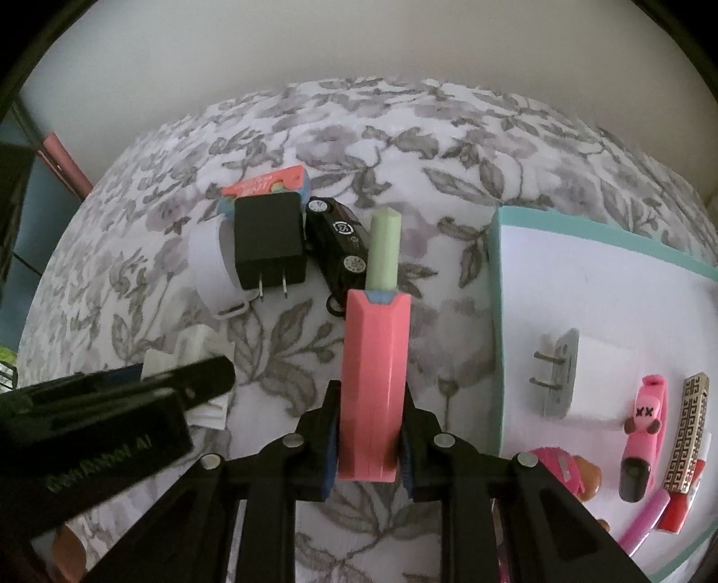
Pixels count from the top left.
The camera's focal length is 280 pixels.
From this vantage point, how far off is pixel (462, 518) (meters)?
roughly 0.047 metres
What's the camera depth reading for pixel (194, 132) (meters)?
roughly 0.309 metres
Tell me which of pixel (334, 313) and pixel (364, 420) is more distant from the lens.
pixel (334, 313)
